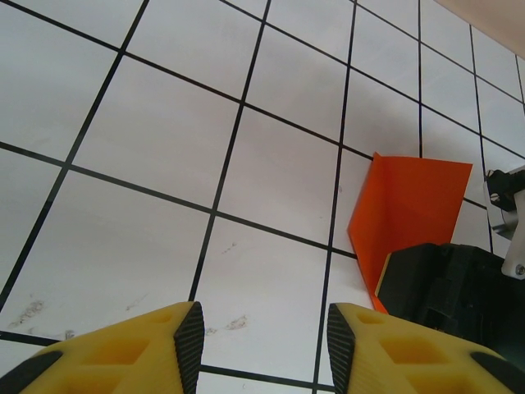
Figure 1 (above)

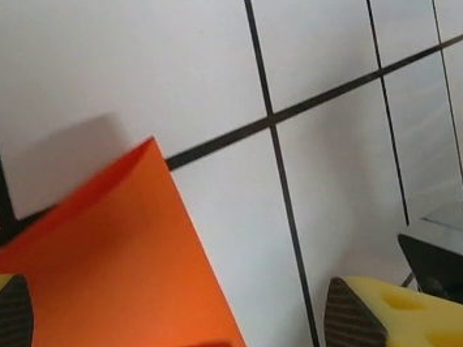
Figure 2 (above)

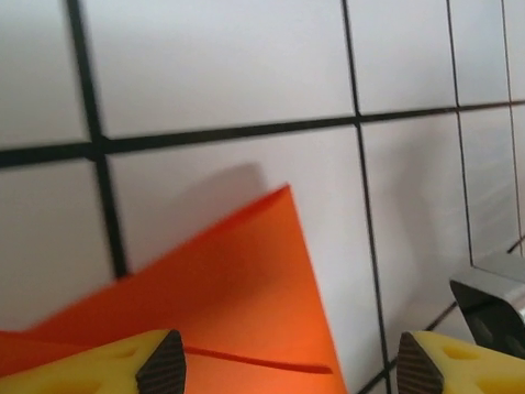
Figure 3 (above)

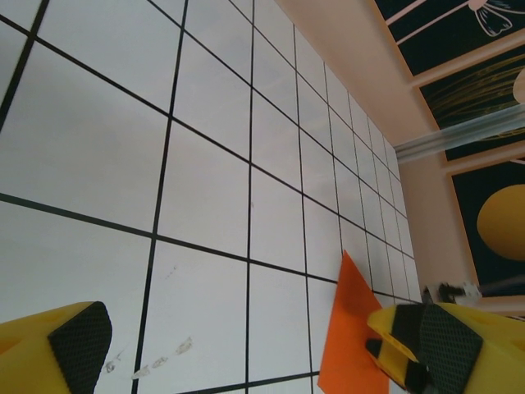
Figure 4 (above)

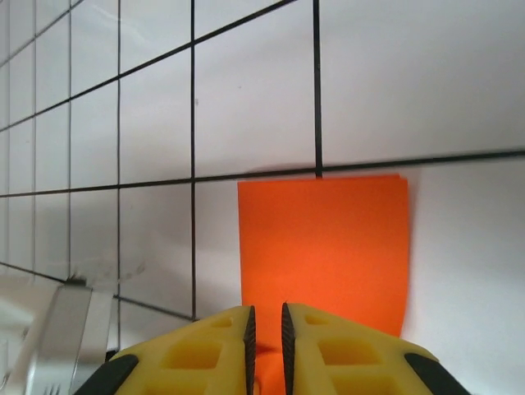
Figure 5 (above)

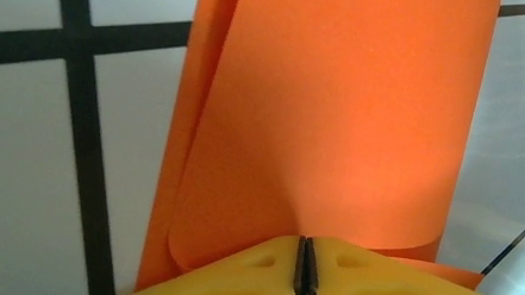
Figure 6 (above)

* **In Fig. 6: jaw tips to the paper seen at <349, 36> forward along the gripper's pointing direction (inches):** 1.0
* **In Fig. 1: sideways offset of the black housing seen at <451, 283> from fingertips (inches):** right 4.2
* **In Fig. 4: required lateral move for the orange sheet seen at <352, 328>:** right
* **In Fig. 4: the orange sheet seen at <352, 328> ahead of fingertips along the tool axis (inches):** 9.3
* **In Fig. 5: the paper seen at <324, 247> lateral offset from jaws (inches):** right 1.2
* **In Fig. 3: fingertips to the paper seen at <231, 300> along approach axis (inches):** 0.7
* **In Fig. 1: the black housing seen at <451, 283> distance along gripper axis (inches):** 2.9
